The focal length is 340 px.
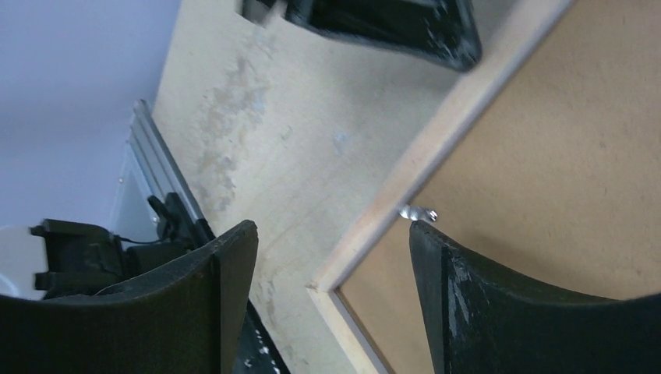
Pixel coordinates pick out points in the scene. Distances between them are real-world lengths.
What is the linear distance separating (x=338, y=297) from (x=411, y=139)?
0.112m

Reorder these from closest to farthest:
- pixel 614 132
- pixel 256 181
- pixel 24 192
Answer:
1. pixel 614 132
2. pixel 256 181
3. pixel 24 192

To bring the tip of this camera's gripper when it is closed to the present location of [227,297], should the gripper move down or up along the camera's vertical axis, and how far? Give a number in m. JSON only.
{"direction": "down", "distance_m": 0.018}

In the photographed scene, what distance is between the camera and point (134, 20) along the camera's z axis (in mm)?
445

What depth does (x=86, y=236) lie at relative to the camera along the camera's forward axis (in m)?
0.295

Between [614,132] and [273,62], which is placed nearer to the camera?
[614,132]

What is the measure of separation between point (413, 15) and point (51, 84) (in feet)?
1.683

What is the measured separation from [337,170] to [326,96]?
55mm

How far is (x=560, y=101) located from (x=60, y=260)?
35.0 cm

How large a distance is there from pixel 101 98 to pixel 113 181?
15.8 cm

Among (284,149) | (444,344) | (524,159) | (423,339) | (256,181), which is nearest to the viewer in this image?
(444,344)

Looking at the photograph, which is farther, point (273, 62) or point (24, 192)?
point (24, 192)

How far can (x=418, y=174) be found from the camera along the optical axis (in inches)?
6.88

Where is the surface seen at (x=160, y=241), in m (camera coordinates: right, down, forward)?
(-0.215, 0.059, 0.411)

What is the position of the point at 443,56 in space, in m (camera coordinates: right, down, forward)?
(0.047, -0.061, 0.150)

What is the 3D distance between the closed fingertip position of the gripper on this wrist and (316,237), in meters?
0.107

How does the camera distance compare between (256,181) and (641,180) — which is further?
(256,181)

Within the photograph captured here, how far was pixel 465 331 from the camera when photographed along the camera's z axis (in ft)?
0.285

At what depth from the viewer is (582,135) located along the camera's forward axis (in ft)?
0.441

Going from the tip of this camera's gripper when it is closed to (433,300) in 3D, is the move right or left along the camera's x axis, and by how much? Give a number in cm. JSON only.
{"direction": "right", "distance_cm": 3.5}

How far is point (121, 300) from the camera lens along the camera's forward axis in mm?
61

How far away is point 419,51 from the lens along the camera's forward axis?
14.9 centimetres

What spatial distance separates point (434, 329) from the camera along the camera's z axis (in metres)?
0.115

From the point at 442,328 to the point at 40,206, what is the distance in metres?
0.665

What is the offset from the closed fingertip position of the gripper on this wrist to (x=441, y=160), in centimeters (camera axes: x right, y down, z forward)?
(5.6, -3.2, 2.5)

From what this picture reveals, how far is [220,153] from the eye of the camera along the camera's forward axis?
35.4 cm

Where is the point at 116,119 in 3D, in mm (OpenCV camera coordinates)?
(-341, -113, 519)
